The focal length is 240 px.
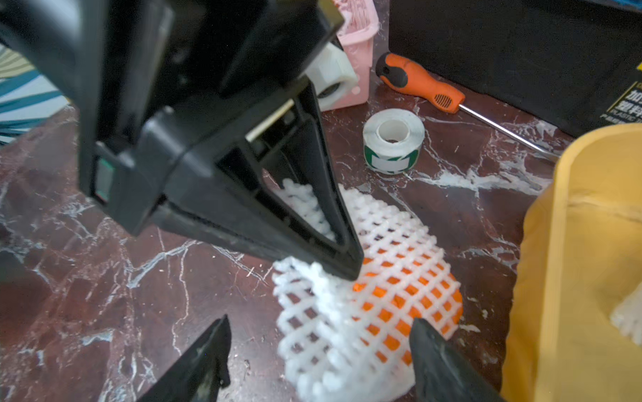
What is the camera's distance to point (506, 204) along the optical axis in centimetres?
19.9

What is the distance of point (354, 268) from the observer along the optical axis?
0.105 meters

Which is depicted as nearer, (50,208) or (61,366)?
(61,366)

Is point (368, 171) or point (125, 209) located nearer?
point (125, 209)

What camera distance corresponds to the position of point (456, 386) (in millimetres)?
67

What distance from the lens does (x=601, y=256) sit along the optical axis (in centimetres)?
16.8

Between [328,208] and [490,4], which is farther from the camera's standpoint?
[490,4]

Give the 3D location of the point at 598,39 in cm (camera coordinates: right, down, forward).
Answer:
(18.5, -10.0, 15.9)

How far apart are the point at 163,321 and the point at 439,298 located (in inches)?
8.61

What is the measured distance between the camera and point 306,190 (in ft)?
0.363

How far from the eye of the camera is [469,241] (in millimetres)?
192

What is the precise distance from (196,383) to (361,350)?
0.188 ft

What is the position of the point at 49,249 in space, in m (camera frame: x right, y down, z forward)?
(-0.305, 0.051, 0.264)

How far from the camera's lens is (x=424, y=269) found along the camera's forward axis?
4.87 inches

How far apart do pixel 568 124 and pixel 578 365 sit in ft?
0.574

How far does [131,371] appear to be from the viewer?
19.3 centimetres

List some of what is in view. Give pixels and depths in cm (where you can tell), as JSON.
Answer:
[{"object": "yellow tub", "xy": [591, 224], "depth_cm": 17.8}, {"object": "foam net", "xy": [388, 235]}, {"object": "marble table", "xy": [94, 279], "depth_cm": 23.7}]

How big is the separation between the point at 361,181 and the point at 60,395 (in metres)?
0.302
